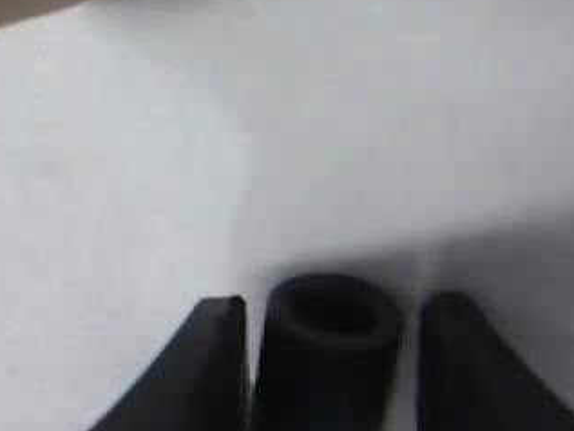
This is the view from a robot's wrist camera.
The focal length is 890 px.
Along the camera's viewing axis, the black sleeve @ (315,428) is 11.2 cm out.
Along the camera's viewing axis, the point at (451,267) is 12.1 cm out.
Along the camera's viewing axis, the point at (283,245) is 12.9 cm out.
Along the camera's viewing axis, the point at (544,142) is 11.1 cm out.
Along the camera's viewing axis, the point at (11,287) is 14.7 cm out.
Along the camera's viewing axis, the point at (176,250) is 13.5 cm out.
